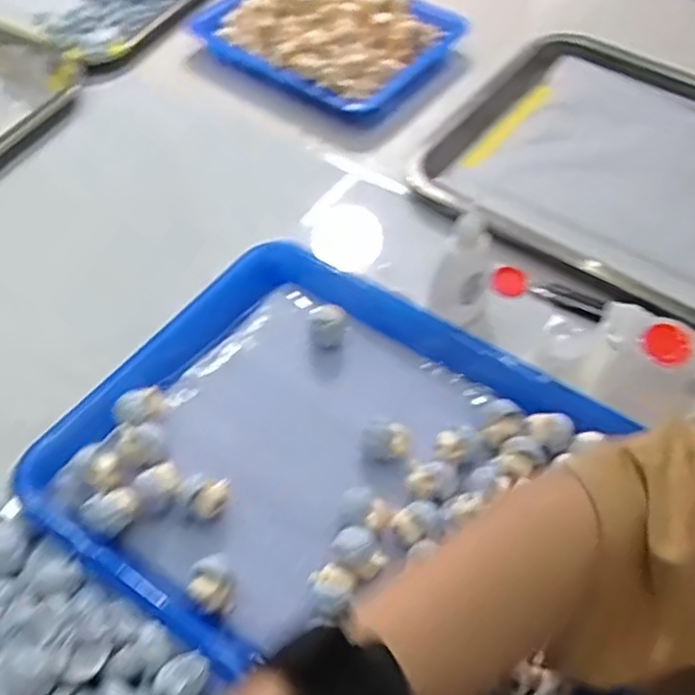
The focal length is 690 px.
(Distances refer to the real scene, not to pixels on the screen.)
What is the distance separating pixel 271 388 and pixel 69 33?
0.456m

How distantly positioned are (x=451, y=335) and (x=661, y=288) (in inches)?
6.24

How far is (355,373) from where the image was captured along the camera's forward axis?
0.453 meters

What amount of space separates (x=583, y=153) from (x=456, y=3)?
0.452 m

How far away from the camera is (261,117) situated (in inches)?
24.69

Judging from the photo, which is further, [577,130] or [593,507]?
[577,130]

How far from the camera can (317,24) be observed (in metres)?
0.634

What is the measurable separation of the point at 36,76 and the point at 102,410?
14.58 inches

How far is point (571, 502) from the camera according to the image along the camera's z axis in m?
0.252

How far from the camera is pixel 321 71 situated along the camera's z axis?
0.604m

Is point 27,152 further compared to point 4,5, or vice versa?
point 4,5

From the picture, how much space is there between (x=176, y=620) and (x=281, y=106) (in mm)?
451

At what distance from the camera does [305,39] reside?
61.2 cm

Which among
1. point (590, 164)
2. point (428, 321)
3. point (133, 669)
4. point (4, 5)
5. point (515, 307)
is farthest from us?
point (4, 5)

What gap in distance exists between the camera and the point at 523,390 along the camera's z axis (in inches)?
16.84

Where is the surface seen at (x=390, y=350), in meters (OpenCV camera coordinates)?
(0.029, 0.004, 0.464)

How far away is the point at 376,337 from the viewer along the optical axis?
46.9 cm

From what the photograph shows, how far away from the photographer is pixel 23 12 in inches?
28.25

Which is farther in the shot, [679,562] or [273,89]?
[273,89]

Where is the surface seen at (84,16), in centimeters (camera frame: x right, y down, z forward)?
(-25.6, -31.7, 70.5)

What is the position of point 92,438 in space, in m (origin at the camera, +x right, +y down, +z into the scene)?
(-0.152, 0.056, 0.409)

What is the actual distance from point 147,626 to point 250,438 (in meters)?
0.130

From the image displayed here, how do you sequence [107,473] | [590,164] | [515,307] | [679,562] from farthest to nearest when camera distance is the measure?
[590,164] → [515,307] → [107,473] → [679,562]
